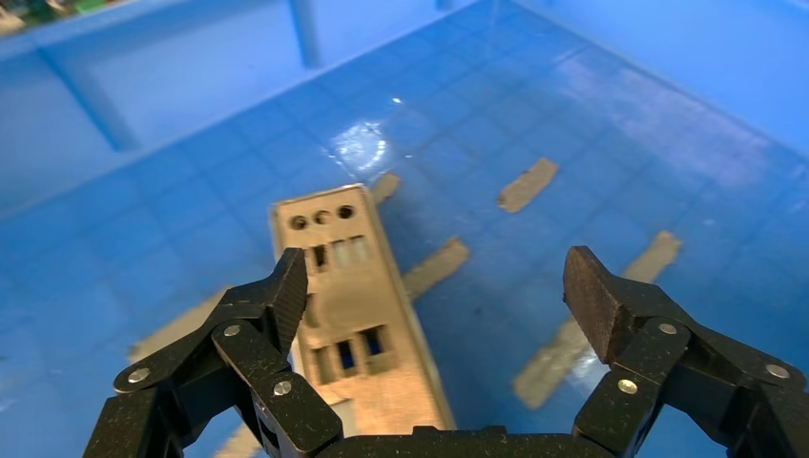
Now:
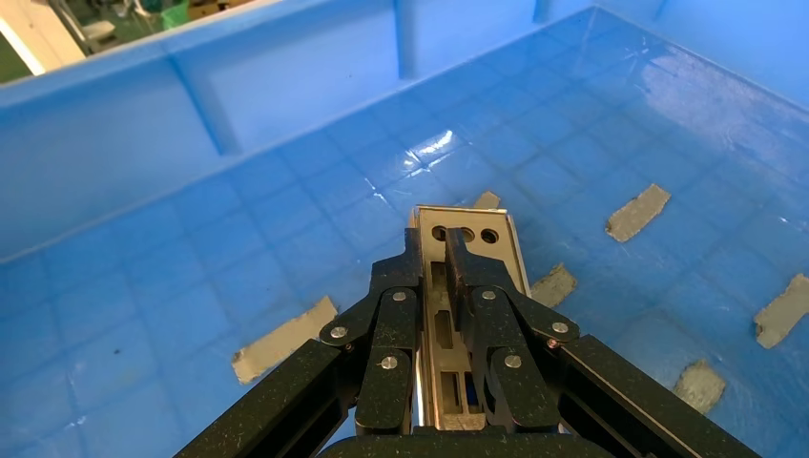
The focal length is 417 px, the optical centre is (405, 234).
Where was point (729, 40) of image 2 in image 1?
[611, 23]
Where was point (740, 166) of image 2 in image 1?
[621, 138]
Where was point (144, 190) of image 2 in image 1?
[33, 191]
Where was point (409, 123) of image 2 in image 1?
[314, 112]
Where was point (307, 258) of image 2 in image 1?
[208, 248]
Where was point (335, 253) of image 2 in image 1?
[236, 242]
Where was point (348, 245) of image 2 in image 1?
[250, 234]
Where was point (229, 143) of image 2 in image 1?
[124, 139]
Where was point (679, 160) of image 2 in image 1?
[568, 135]
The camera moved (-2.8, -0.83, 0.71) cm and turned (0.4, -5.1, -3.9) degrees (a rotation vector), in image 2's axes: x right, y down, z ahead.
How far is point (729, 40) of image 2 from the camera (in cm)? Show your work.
In image 1: (611, 23)
Lens distortion: small
Corrected for the turn = (611, 23) rotated by (-0.4, 5.1, 3.9) degrees = (673, 32)
Shift in x = 673 - 729 = -56 px
Pixels from centre = 673 - 405 = 268 px
Depth = (focal length · move right - pixels from centre · move ahead) / shift = (417 · (-2.8) - 268 · 0.71) / (-56) = (-1167.6 - 190.28) / (-56) = -1357.88 / (-56) = 24.2 cm
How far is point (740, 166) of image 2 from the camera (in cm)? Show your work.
In image 1: (621, 138)
Lens distortion: small
Corrected for the turn = (621, 138) rotated by (-0.4, 5.1, 3.9) degrees = (676, 153)
Shift in x = 676 - 740 = -64 px
Pixels from centre = 676 - 405 = 271 px
Depth = (focal length · move right - pixels from centre · move ahead) / shift = (417 · (-2.8) - 271 · 0.71) / (-64) = (-1167.6 - 192.41) / (-64) = -1360.01 / (-64) = 21.3 cm
